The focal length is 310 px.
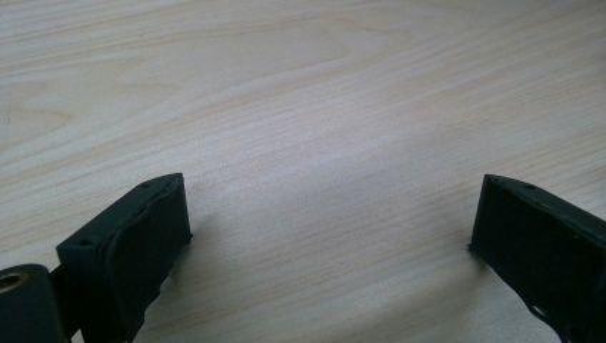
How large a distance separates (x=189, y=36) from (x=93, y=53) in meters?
0.043

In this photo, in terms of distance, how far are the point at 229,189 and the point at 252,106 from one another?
0.036 meters

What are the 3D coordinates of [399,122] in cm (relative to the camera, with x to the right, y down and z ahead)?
(3.7, -1.9, 11.8)

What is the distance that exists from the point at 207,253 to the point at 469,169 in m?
0.094

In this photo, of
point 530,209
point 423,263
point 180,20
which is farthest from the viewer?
point 180,20

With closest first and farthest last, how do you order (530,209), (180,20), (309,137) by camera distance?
(530,209), (309,137), (180,20)

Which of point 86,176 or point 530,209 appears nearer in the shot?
point 530,209

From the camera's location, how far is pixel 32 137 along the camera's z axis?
11.8cm

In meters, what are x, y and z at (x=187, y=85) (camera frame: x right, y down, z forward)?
(-0.048, -0.036, 0.128)

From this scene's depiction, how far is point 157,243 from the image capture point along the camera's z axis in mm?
74

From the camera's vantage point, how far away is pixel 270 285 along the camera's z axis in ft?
0.310

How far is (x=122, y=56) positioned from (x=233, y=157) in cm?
7.5

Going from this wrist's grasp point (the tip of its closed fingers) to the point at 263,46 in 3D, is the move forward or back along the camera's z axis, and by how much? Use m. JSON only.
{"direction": "forward", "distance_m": 0.023}

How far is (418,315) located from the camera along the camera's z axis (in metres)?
0.090

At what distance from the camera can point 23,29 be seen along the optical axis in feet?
0.472

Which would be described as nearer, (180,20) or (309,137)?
(309,137)

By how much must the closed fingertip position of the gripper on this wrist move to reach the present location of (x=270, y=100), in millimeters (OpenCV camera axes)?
(-22, -36, 10)

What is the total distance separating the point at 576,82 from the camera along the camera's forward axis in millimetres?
126

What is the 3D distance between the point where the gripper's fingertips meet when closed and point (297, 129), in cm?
2.6

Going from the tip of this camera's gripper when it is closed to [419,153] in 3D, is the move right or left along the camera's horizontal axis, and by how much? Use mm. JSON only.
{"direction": "right", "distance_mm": 33}

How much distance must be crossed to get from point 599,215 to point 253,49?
0.141m

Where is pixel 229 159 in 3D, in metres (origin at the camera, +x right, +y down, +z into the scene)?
(-0.027, -0.005, 0.113)

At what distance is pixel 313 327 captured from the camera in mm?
89

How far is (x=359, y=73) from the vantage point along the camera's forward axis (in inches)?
5.08

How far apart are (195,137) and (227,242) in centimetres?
4.3

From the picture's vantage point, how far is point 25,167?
0.113 metres

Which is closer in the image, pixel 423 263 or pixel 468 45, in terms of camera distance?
pixel 423 263
